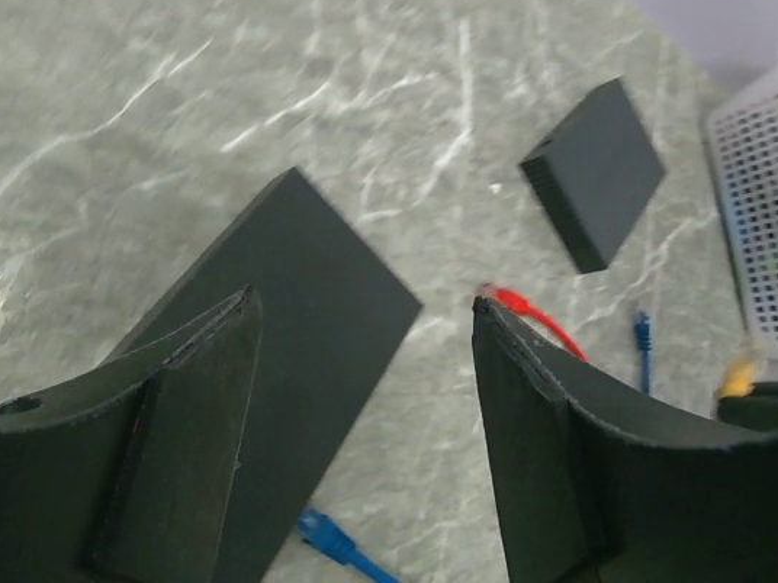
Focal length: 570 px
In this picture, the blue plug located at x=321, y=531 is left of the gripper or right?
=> Left.
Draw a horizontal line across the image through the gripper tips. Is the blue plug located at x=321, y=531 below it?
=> Yes.
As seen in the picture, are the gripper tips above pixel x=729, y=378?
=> Yes.
